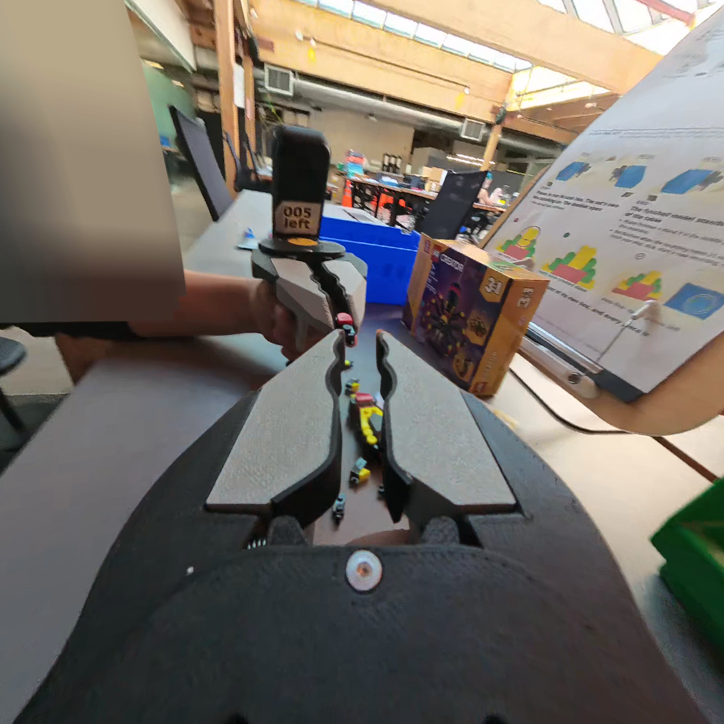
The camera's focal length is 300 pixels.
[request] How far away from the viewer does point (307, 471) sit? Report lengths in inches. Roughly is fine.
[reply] 3in.
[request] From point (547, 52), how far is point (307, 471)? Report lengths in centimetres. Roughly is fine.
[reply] 686cm.
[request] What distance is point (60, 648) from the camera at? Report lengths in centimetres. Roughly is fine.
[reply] 14cm.
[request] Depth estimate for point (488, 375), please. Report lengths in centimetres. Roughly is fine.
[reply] 34cm.
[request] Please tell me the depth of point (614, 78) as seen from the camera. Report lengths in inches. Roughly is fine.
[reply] 185in.
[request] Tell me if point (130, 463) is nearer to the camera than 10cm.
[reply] No.
